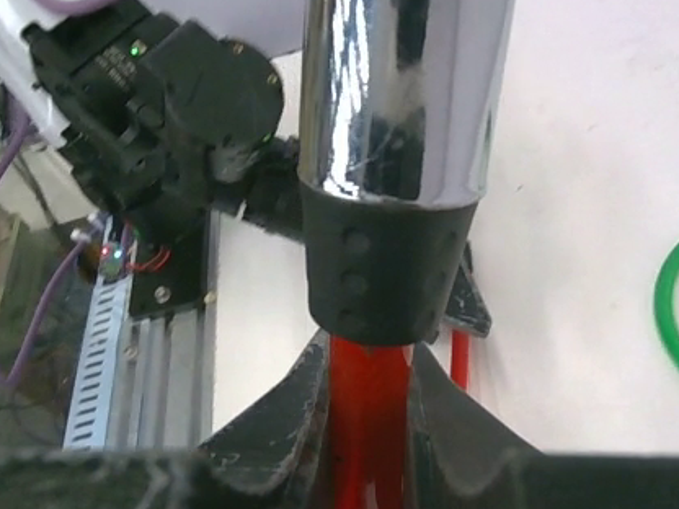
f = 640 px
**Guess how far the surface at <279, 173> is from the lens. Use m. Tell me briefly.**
The surface at <279, 173> appears at a camera distance of 0.377 meters.

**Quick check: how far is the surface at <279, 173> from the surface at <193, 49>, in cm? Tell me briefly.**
distance from the surface at <279, 173> to the surface at <193, 49> is roughly 9.4 centimeters

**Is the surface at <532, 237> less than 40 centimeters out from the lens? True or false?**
false

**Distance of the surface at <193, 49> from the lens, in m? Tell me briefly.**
In this image, the depth of the surface at <193, 49> is roughly 0.305 meters.

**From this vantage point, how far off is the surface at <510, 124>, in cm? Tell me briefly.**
The surface at <510, 124> has a depth from the camera of 57.8 centimeters.

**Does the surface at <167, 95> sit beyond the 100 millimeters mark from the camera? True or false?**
true

